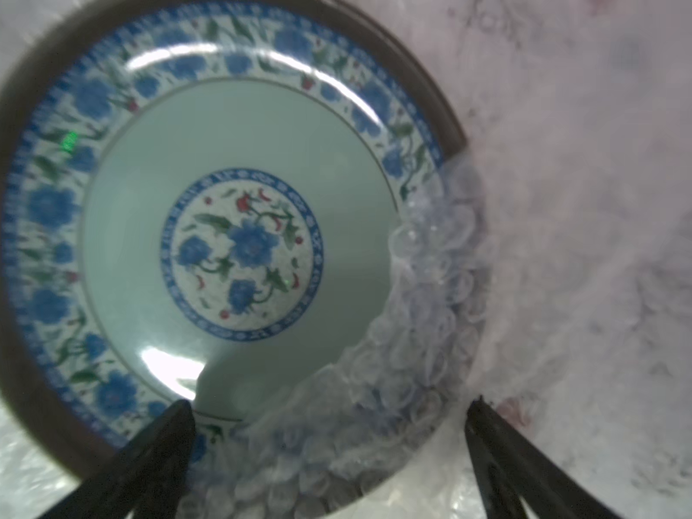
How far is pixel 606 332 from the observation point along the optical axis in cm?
11.1

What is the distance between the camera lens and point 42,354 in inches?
3.33

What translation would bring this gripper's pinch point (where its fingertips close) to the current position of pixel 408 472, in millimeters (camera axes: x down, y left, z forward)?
(25, -28, 15)

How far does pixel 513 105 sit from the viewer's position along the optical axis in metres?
0.104

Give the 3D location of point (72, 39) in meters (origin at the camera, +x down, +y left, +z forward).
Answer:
(-0.062, 0.082, 0.081)

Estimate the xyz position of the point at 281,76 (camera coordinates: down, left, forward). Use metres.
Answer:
(-0.057, 0.022, 0.095)

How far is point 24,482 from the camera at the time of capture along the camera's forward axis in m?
0.097

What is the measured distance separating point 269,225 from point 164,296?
42 millimetres

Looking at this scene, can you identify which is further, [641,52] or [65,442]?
[641,52]

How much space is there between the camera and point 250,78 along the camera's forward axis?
0.095 metres

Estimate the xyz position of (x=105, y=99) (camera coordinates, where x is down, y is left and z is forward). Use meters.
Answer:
(-0.047, 0.076, 0.087)

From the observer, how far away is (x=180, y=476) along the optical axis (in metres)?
0.085

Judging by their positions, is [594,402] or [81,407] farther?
[594,402]

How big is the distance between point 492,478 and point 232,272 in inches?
3.87

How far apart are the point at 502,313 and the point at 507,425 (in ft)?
0.122

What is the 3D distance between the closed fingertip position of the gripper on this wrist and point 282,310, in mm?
38

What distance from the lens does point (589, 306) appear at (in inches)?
4.34

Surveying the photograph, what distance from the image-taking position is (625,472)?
0.379 feet

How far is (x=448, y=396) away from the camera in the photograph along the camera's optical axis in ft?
0.325

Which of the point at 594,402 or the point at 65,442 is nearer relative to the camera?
the point at 65,442

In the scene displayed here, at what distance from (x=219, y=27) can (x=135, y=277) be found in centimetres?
8.1

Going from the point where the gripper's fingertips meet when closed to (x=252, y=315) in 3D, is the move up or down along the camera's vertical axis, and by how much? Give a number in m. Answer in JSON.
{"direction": "up", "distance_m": 0.031}

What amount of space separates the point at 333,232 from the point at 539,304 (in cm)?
7.9

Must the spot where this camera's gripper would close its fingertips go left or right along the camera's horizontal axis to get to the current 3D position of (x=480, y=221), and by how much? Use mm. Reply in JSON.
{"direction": "right", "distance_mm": 52}

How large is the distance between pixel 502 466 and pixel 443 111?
0.101 meters
